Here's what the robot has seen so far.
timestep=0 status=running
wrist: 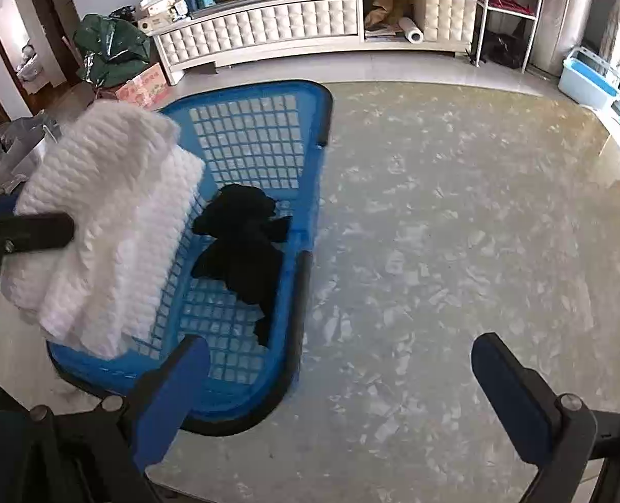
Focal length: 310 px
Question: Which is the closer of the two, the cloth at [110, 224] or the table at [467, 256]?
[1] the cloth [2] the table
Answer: 1

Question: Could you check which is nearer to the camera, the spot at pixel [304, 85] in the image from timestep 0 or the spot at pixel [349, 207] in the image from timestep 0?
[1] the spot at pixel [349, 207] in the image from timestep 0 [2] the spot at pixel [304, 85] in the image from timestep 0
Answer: 2

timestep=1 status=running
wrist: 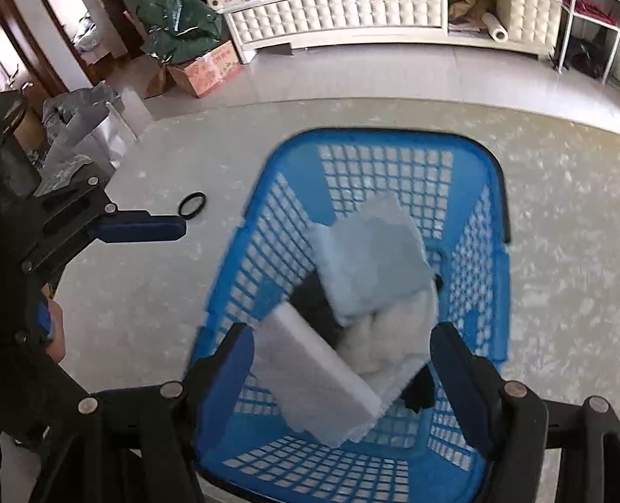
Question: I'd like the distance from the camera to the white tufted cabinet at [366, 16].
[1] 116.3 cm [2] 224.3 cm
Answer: 1

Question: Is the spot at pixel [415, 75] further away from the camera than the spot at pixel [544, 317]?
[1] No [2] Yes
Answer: 2

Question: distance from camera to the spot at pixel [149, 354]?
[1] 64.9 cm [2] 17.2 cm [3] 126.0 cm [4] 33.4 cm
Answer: 4

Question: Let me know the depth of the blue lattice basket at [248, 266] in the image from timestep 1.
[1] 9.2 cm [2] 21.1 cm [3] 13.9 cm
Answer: 2

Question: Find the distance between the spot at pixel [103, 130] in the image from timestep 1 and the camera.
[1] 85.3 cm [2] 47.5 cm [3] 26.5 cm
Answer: 1

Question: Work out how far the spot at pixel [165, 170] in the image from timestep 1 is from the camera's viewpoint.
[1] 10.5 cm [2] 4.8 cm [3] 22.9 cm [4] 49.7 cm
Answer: 4

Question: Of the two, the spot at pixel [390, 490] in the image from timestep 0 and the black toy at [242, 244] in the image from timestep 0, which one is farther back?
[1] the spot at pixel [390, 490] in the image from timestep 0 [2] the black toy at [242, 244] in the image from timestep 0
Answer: 2

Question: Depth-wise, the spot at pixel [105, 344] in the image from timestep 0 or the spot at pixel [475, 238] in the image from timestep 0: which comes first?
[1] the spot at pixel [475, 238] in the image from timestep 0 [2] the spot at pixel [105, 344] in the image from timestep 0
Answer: 2

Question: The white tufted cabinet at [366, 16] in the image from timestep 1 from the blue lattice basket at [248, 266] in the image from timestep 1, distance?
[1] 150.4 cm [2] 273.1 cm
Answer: 1

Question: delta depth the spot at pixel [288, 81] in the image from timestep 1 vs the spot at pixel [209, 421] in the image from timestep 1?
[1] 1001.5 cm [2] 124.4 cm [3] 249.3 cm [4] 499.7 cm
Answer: 2

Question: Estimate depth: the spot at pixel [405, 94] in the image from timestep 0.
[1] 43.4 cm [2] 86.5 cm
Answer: 1

